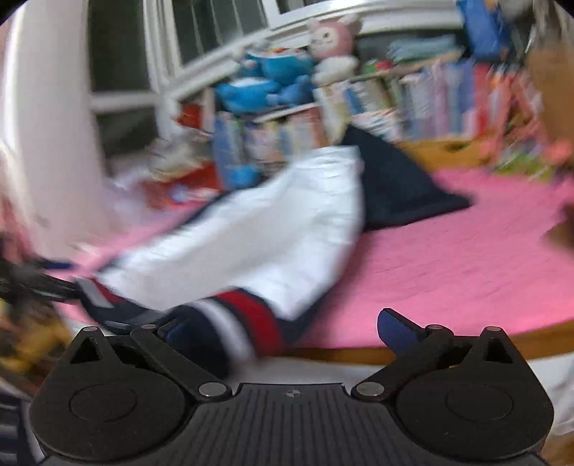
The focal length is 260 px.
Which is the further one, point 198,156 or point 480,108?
point 198,156

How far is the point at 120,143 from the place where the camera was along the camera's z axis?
855 mm

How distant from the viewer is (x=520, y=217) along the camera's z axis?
27.9 centimetres

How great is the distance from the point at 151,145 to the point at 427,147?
105.9cm

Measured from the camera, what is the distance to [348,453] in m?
0.039

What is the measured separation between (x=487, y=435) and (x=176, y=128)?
1.341m

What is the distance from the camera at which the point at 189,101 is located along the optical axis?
3.357 feet

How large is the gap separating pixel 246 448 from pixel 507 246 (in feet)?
1.035

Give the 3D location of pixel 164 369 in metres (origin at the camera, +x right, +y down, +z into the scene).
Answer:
(-0.036, 0.034, 0.064)

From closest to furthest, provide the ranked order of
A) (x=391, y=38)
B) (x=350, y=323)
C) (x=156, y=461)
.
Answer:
1. (x=156, y=461)
2. (x=350, y=323)
3. (x=391, y=38)

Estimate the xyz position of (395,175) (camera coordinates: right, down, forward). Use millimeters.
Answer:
(174, -121, 425)

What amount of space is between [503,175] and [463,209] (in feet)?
0.686

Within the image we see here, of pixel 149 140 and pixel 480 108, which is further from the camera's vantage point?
pixel 149 140

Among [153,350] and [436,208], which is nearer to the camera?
[153,350]

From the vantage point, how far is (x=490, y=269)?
8.26 inches

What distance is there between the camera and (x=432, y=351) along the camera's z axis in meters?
0.073

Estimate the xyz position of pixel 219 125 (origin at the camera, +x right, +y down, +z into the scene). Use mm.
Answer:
(-233, -391, 789)

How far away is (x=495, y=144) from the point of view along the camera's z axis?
0.412 meters

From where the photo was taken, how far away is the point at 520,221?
270 millimetres

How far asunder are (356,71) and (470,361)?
843mm

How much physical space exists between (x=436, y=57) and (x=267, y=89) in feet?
1.690

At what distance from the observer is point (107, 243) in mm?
696

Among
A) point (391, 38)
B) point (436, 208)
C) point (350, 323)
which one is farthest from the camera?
point (391, 38)
